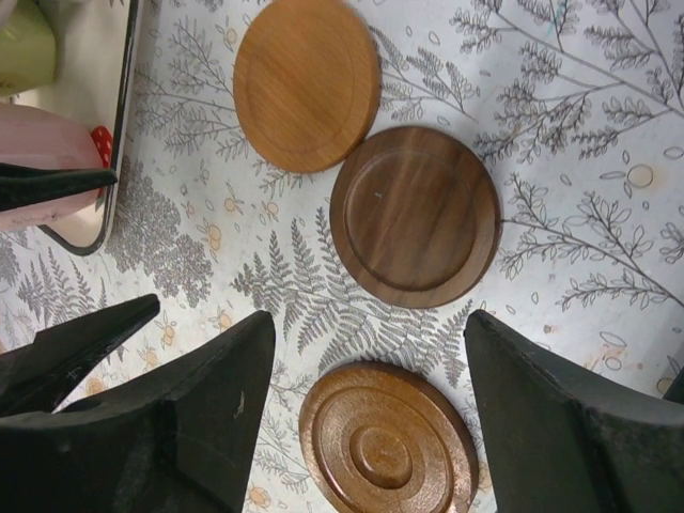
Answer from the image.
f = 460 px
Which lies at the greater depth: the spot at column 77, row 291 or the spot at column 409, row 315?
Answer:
Comparing the spot at column 409, row 315 and the spot at column 77, row 291, the more distant object is the spot at column 77, row 291.
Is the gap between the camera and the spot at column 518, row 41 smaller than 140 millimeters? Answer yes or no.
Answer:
no
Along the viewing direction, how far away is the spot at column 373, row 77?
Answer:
Along the camera's viewing axis, the spot at column 373, row 77 is 221 millimeters out.
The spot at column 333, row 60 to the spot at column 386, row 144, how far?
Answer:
In the real scene, the spot at column 333, row 60 and the spot at column 386, row 144 are separated by 50 millimeters, point to point.
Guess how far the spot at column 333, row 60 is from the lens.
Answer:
In camera coordinates, the spot at column 333, row 60 has a depth of 230 millimeters.
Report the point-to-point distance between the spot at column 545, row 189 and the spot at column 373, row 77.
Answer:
The Euclidean distance from the spot at column 545, row 189 to the spot at column 373, row 77 measures 96 millimeters.
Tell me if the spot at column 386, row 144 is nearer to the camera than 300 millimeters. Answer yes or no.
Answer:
yes
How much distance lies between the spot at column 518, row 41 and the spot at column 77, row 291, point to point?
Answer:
Straight-line distance, the spot at column 518, row 41 to the spot at column 77, row 291: 388 millimeters.
